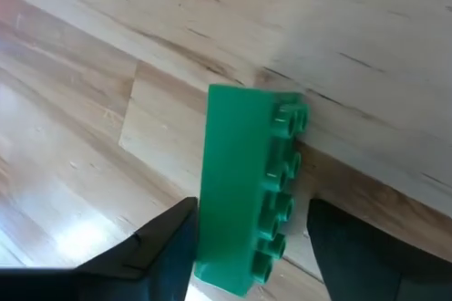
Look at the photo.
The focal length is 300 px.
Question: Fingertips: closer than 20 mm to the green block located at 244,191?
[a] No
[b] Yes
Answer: a

